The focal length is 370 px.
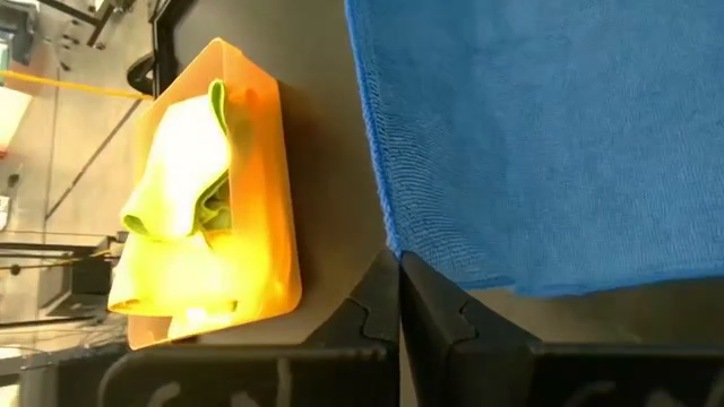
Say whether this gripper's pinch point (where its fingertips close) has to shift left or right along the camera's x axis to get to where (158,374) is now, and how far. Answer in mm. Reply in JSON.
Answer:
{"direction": "left", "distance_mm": 30}

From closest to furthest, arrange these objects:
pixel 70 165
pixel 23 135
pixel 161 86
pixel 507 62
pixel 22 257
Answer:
1. pixel 507 62
2. pixel 161 86
3. pixel 22 257
4. pixel 70 165
5. pixel 23 135

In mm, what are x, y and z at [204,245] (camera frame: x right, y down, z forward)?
(-135, 32, 307)

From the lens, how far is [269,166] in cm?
32.7

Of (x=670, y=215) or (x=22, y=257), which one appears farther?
(x=22, y=257)

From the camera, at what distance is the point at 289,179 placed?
13.44 inches

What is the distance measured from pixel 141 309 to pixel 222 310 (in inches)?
3.17

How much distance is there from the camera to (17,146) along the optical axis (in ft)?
15.726

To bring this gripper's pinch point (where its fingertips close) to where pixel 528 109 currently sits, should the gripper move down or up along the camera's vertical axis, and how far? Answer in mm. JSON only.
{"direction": "up", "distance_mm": 75}

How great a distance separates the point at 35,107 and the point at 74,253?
3.410m

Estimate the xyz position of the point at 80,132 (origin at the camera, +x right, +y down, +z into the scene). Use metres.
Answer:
(-2.965, -0.783, 3.787)

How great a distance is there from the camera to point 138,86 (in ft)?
1.920

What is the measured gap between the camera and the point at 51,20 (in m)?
3.880

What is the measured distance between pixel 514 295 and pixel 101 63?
4.612 metres

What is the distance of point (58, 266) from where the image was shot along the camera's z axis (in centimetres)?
250.7

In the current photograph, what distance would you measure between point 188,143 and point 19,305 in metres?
3.727

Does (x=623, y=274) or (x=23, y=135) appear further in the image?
(x=23, y=135)

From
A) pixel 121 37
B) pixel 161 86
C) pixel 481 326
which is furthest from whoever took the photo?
pixel 121 37

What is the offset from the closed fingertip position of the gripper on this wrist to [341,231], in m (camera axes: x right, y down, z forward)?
(-0.029, 0.000, 0.186)

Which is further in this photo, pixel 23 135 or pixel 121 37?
pixel 23 135

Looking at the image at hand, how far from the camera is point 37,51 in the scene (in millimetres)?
4070

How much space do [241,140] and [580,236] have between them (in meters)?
0.257

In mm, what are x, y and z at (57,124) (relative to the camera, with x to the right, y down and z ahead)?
(-3709, -999, 4369)

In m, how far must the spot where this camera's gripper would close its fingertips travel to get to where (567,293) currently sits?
0.127

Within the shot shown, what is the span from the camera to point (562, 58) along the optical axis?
0.202m

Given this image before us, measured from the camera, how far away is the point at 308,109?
33.8cm

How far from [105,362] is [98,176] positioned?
2.144 meters
